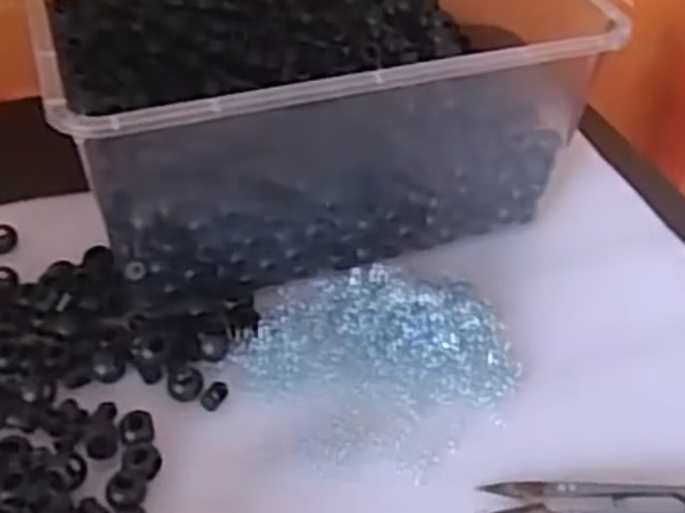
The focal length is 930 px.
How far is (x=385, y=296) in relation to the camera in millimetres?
501

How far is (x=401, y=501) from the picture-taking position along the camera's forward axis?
0.430 meters

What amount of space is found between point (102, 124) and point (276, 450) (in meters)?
0.171

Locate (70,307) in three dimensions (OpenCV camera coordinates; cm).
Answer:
(-14.3, 2.6, 49.5)

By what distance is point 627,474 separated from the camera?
441 mm

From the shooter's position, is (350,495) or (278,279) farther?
(278,279)

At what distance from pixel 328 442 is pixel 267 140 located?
0.181 m

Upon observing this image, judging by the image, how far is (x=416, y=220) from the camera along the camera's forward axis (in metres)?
0.524

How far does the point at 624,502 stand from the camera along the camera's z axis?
1.419ft

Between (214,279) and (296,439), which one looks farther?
(214,279)

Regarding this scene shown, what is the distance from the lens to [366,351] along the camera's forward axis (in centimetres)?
48.5

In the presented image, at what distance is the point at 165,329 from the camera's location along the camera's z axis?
1.608 ft

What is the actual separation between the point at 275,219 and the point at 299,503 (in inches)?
5.61

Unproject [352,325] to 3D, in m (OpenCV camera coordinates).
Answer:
(0.005, 0.036, 0.494)

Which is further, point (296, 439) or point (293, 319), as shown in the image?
point (293, 319)

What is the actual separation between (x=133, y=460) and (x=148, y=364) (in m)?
0.053

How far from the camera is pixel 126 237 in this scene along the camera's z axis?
1.538ft

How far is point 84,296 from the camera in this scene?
499 mm

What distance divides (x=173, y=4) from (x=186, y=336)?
0.848 feet

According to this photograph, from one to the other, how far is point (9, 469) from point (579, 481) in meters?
0.261

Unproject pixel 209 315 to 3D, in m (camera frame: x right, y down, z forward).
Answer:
(-0.070, 0.031, 0.497)
